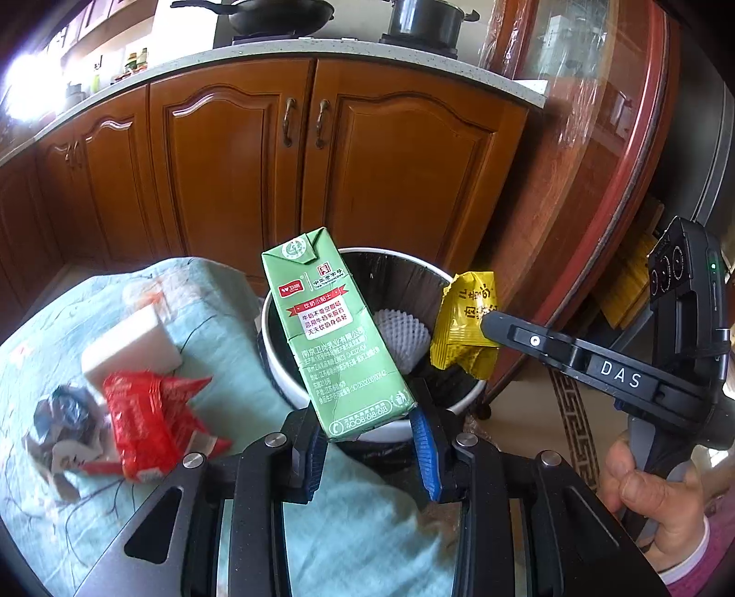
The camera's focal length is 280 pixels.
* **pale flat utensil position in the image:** Not in frame.
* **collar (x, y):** Not in this picture.
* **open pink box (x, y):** No open pink box in this image.
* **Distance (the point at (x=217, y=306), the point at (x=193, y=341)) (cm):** 5
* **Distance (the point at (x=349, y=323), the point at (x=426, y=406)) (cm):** 4
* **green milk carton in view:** Yes.
